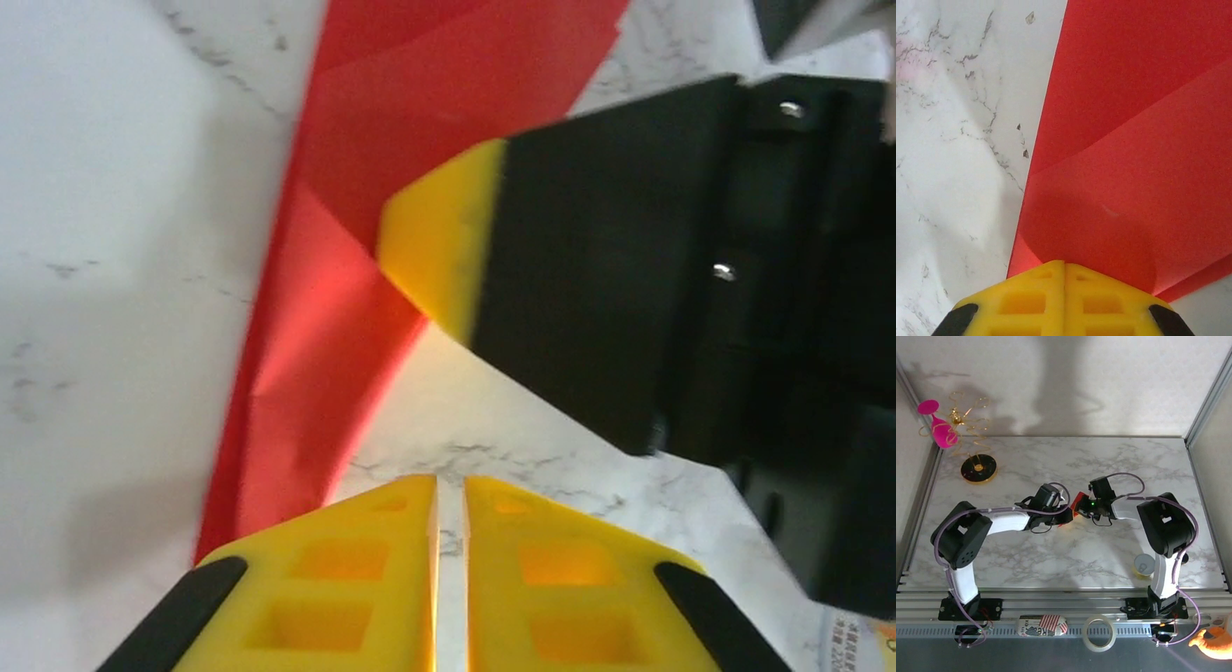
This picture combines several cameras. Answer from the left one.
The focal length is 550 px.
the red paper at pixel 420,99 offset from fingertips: 0.008 m to the left; 0.057 m up; 0.071 m forward
